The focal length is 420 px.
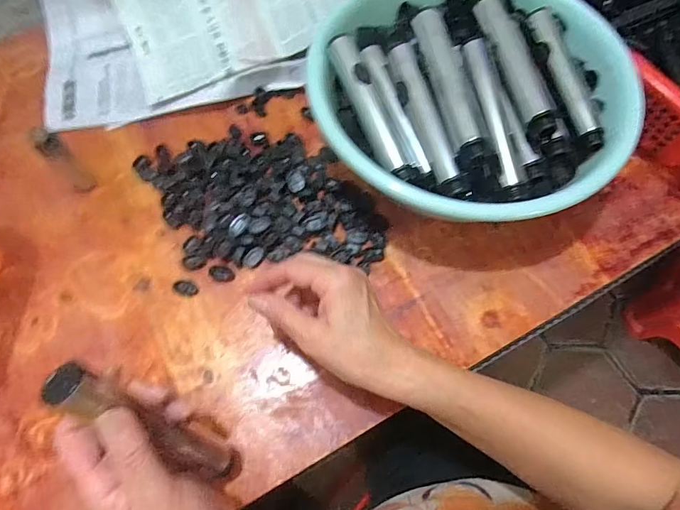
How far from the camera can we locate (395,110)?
0.388 meters

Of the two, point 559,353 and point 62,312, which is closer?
point 62,312

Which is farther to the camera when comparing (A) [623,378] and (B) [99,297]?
(A) [623,378]

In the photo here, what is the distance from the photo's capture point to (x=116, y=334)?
1.288 ft

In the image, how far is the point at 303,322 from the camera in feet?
1.000

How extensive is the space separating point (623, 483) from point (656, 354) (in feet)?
3.140

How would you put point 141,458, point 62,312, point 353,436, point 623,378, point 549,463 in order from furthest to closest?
1. point 623,378
2. point 62,312
3. point 353,436
4. point 549,463
5. point 141,458

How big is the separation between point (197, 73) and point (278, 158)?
0.475 ft

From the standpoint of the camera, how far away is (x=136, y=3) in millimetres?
502

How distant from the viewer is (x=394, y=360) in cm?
29.2

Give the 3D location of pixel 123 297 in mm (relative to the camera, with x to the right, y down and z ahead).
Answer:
(-201, 40, 406)

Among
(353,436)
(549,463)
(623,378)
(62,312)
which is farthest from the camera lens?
(623,378)

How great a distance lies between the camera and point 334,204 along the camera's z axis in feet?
1.440

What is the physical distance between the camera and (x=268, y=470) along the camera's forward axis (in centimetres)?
34.8

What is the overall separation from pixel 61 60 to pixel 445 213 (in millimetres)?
476

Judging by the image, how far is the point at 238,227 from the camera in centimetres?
41.9

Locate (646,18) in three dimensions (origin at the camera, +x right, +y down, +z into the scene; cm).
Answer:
(36.4, -28.0, 48.9)

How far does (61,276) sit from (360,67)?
341mm

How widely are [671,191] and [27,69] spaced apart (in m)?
0.732

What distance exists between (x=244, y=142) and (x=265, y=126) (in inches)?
1.30

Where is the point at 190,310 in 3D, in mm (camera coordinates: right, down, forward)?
(-138, 51, 400)

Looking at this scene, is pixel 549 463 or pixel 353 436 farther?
pixel 353 436

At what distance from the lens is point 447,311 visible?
1.307 ft
